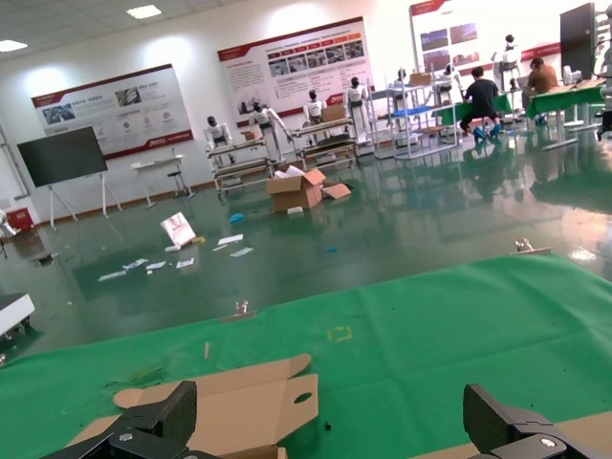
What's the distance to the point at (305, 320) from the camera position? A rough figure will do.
0.7 m
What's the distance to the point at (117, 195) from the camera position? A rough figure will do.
6.7 m
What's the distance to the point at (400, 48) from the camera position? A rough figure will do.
6.6 m
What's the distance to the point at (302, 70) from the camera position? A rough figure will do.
6.7 m
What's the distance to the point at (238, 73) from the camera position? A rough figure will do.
6.6 m
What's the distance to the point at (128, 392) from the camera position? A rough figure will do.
0.6 m
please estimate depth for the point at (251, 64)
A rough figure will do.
6.6 m
